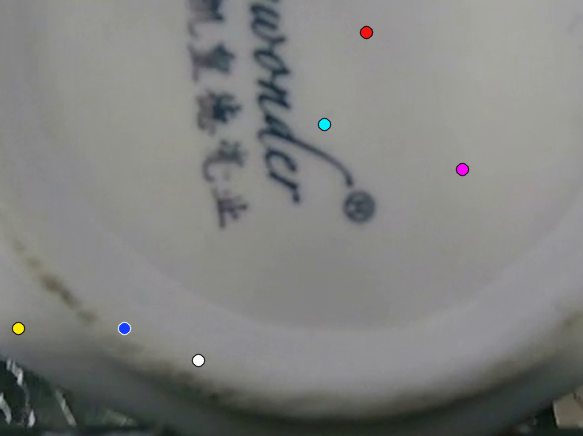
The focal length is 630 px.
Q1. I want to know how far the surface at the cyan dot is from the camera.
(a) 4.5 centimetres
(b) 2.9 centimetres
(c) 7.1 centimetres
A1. c

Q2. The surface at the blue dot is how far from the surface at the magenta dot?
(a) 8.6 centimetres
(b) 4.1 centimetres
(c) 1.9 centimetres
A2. b

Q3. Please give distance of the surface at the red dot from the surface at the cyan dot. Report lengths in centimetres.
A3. 1.2 centimetres

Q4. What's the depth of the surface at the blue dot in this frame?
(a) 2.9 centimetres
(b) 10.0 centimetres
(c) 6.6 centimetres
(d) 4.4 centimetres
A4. c

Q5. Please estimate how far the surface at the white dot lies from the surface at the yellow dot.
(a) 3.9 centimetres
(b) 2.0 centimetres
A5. b

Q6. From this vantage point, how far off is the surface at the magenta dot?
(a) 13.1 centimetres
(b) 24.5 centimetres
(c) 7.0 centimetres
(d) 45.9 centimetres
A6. c

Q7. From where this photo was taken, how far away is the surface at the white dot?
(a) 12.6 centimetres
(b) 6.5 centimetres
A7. b

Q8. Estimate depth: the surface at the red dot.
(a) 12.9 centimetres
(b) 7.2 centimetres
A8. b

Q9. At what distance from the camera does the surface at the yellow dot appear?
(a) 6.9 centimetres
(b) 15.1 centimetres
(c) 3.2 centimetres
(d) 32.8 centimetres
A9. a

